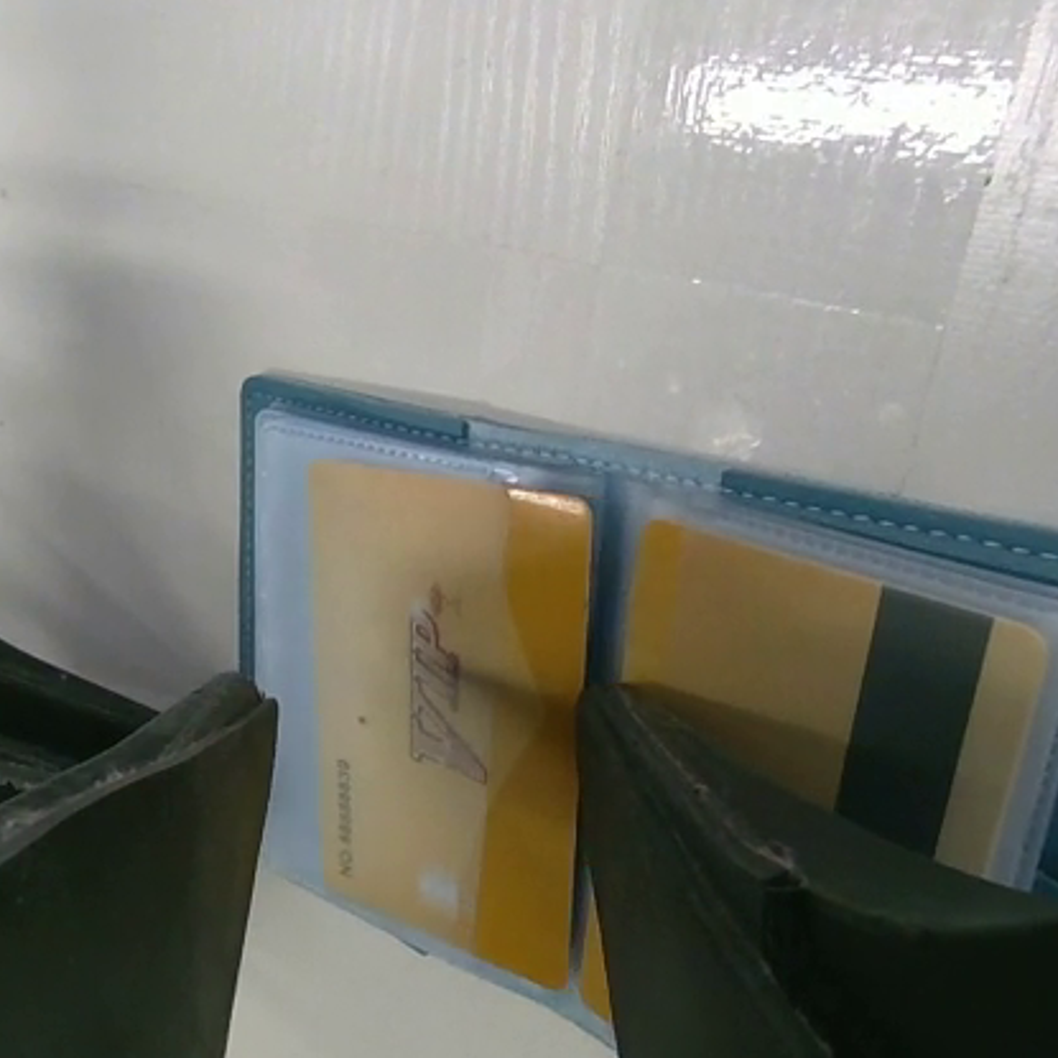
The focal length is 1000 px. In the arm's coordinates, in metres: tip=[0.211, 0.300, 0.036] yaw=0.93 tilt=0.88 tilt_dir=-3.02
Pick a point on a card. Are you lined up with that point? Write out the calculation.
Card: at (449, 587)
Spot straight below the gripper: (502, 662)
Error right in the image ≈ -0.011 m
Error up in the image ≈ 0.011 m
Image right, in the arm's axes = (cos(yaw), sin(yaw)) = (cos(0.93), sin(0.93)) = (0.598, 0.802)
Image up, in the arm's axes = (-sin(yaw), cos(yaw)) = (-0.802, 0.598)
Move = error right × image right + error up × image up = -0.011 × (0.598, 0.802) + 0.011 × (-0.802, 0.598) = (-0.015, -0.002) m
New position = tip + move = (0.211, 0.300) + (-0.015, -0.002) = (0.196, 0.298) m
Distance to move = √((-0.015)² + (-0.002)²) = 0.015 m
Lined up (within 0.02 m)? 0.015 < 0.02, so yes
